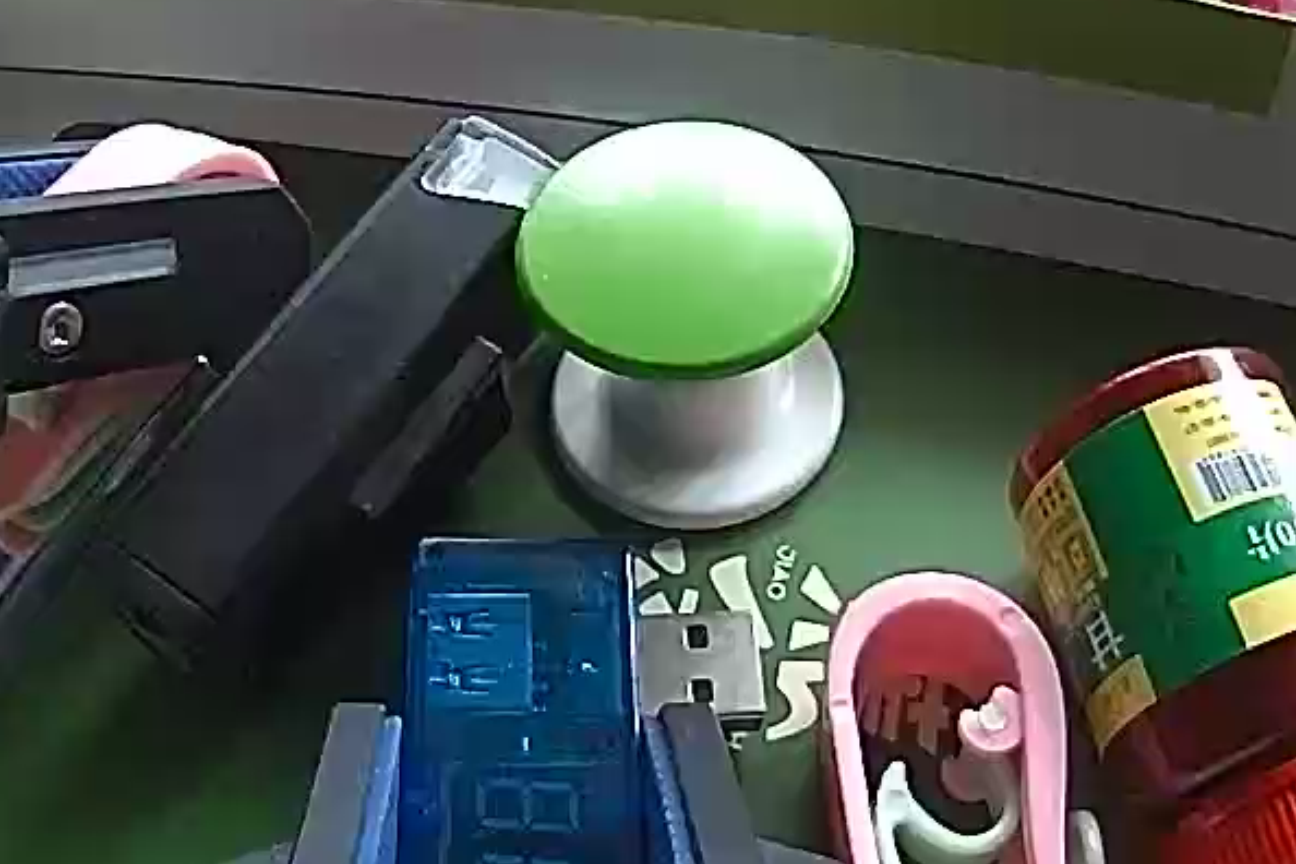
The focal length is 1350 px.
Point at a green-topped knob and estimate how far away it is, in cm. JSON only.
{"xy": [690, 254], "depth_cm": 12.9}
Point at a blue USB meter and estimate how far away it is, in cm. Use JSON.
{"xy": [520, 823], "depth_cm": 11.5}
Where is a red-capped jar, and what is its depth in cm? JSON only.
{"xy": [1249, 677], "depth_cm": 9.7}
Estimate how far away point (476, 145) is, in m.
0.147
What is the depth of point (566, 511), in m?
0.151
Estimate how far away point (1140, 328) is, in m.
0.152
